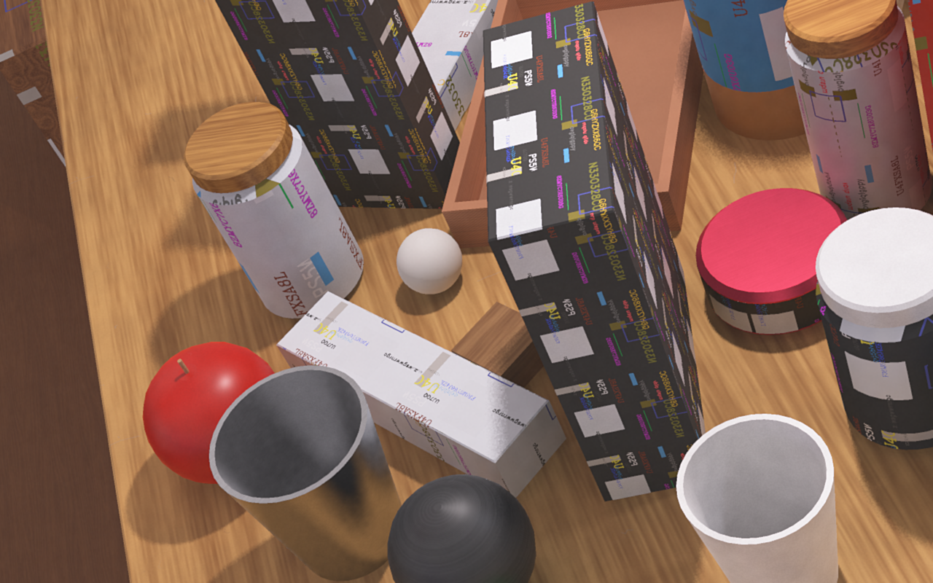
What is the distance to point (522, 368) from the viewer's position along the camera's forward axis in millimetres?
937

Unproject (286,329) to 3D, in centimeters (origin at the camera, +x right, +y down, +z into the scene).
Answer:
(-11.2, 2.3, 103.9)

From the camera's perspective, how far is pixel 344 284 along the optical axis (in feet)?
3.37

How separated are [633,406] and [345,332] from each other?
8.53 inches

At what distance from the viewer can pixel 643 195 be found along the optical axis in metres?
0.85

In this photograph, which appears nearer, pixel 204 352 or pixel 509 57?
pixel 509 57

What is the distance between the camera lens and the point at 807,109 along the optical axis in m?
0.89

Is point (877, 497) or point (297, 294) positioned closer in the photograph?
point (877, 497)

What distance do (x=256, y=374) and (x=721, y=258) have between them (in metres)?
0.27

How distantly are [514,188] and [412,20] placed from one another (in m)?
0.49

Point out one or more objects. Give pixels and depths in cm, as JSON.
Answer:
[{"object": "jar", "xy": [859, 103], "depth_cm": 86.4}, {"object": "cup", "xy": [299, 452], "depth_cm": 90.7}]

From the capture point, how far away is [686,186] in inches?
39.74

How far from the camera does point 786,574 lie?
757 mm

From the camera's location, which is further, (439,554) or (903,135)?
(903,135)

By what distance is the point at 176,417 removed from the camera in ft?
3.02

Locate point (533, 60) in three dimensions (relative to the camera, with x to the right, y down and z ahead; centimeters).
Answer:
(3.2, -11.1, 80.6)

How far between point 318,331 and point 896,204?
0.34 m

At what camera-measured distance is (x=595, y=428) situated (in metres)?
0.83
